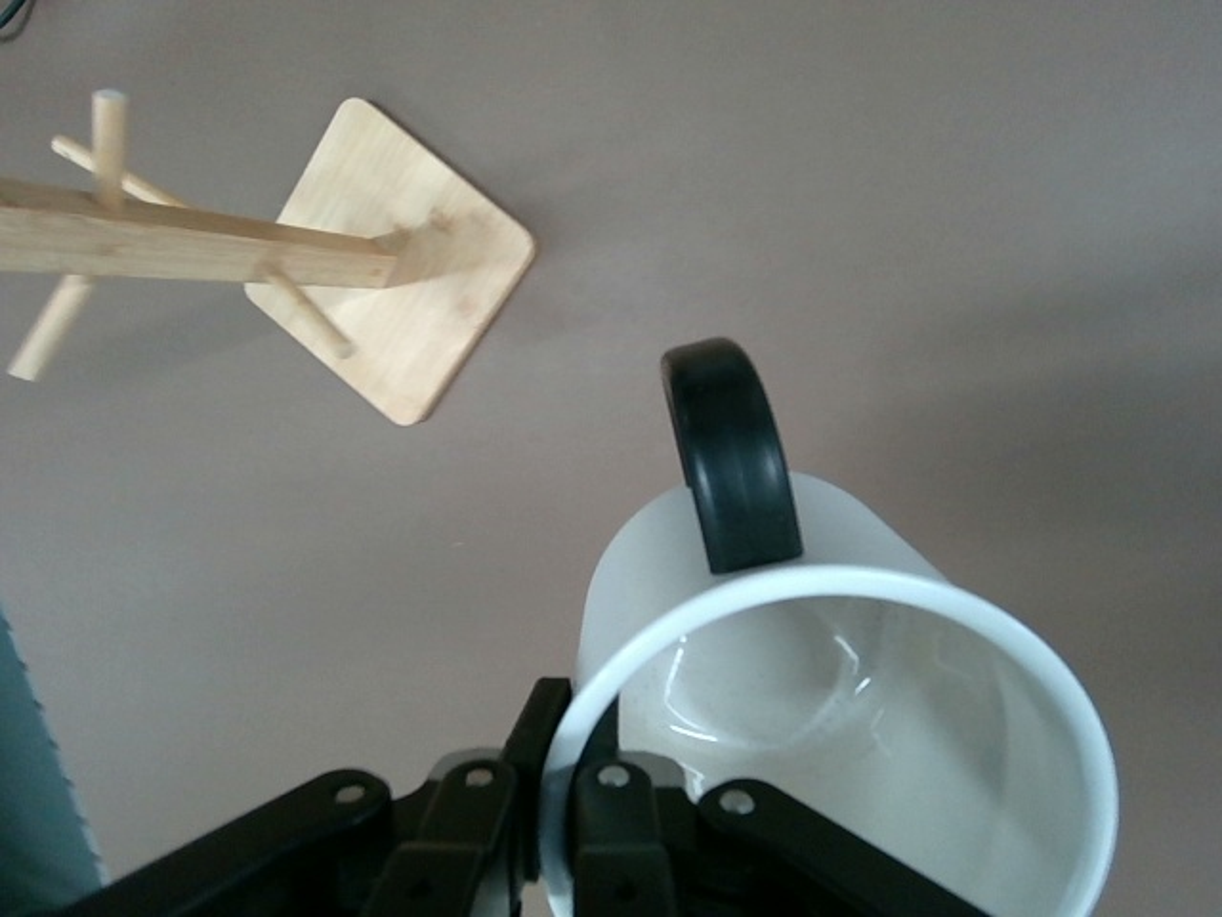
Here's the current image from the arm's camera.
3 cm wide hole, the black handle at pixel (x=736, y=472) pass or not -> yes
